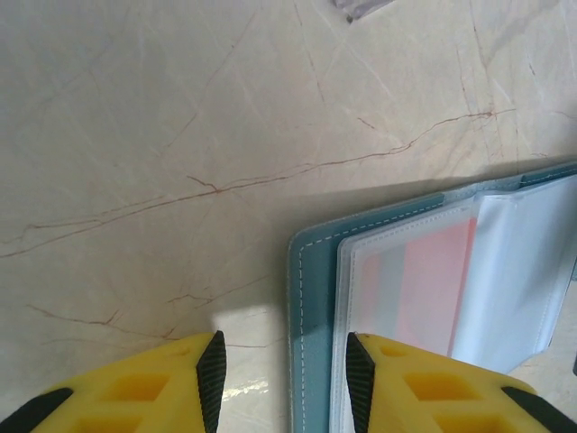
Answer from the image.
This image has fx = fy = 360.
Q1. Tell me whether pixel (127, 51) is closer to the camera than pixel (310, 347). Return a boolean.
A1. true

Q2. Tell me whether pixel (390, 24) is closer to the camera than pixel (147, 93). Return a boolean.
A2. false

Q3. Tell me whether pixel (102, 293) is closer to the camera than pixel (348, 205). Return a boolean.
A3. true

Q4. Checking: how far is pixel (223, 345) from my camera right now in metres?
A4. 0.089 m

Q5. How far apart are pixel (127, 51) and pixel (223, 345) in real space, point to point in metres?
A5. 0.069 m

Q6. If you measured straight from pixel (147, 93) to pixel (102, 293) with a ruler, what would you get in metres?
A6. 0.044 m

